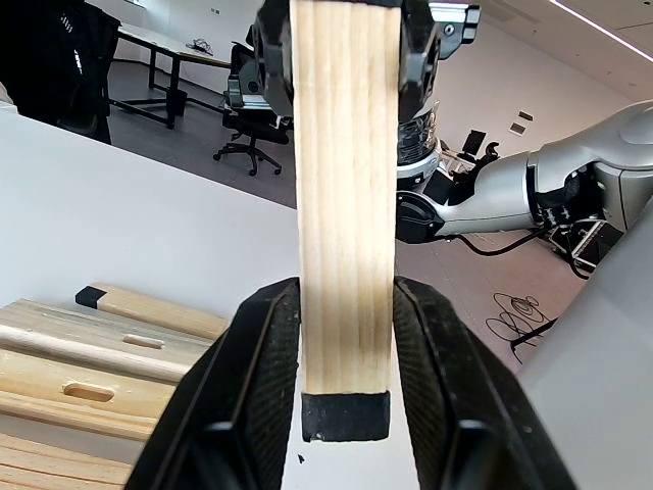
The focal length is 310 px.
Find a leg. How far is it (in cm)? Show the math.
Pixel: (346, 203)
Edge pixels: (298, 221), (395, 221)
Span in pixels = 395 - 298 = 97 px
Actual span ~ 3.0 cm
Depth = focal length * actual span / span in pixels = 310 * 3.0 / 97 = 9.6 cm
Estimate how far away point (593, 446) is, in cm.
17.6
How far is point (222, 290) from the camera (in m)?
0.373
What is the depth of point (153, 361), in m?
0.248
